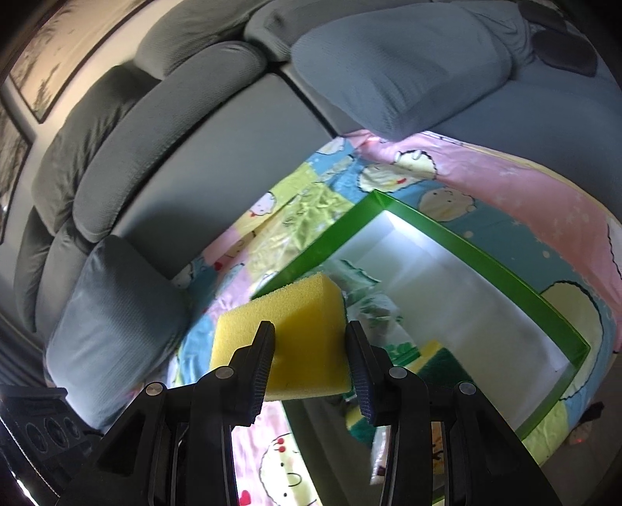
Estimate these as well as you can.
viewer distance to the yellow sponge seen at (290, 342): 113 mm
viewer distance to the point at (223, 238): 603 mm
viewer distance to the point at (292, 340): 113 mm
